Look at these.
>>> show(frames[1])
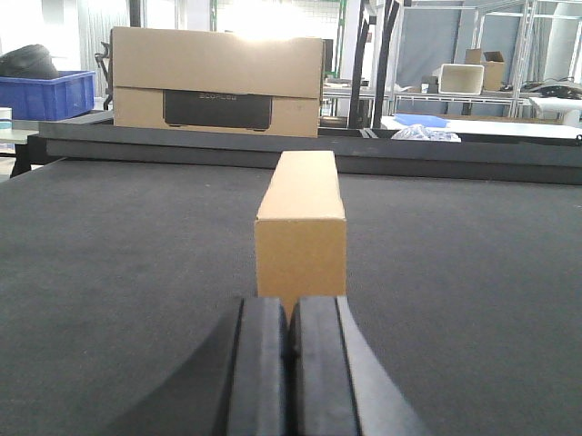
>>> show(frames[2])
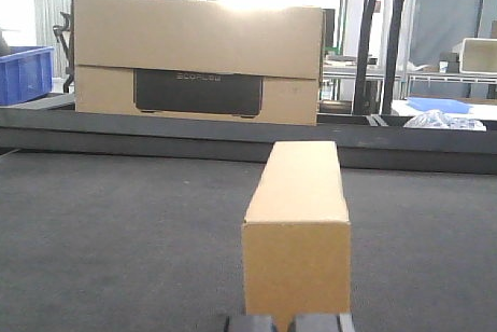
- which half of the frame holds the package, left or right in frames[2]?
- left
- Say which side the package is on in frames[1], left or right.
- left
